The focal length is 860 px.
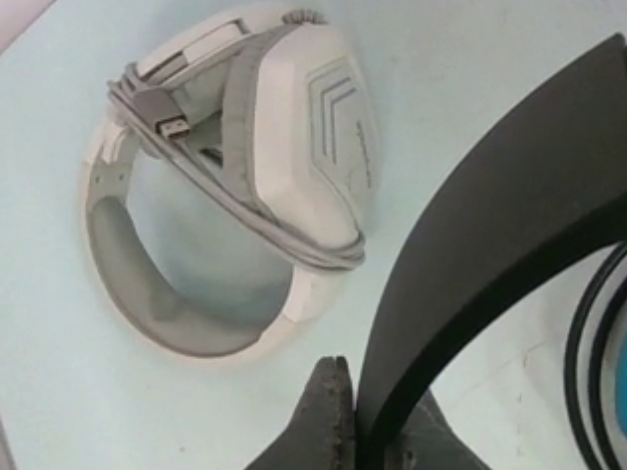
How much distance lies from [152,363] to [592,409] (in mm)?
293

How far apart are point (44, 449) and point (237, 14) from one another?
33.6 cm

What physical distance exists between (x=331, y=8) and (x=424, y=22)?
6.4 cm

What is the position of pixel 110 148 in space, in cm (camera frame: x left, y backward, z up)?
(11.1, -48.8, 4.7)

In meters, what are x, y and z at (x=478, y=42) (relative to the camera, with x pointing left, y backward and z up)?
(-0.091, -0.467, 0.105)

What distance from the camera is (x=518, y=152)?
0.313 ft

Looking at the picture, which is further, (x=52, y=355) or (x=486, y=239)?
(x=52, y=355)

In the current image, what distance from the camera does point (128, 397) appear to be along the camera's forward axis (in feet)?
1.871

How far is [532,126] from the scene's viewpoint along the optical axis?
0.315ft

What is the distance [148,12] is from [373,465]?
54.2cm

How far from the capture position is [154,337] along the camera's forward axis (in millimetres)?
505

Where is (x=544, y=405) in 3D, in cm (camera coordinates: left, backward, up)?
(-11.8, -42.4, -8.7)

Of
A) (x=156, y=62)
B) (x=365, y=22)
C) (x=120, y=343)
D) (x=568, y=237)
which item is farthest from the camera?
(x=120, y=343)

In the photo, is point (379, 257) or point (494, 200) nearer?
point (494, 200)

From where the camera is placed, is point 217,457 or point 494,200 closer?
point 494,200

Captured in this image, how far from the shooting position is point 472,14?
47.1 cm

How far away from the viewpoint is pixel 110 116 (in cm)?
49.8

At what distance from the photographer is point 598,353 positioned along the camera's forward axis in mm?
398

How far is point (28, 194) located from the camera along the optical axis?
25.32 inches

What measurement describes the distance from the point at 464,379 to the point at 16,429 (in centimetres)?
34.5

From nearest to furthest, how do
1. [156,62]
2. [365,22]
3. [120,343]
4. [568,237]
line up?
[568,237] < [156,62] < [365,22] < [120,343]

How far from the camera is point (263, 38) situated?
0.436m

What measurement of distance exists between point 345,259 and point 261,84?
3.79 inches
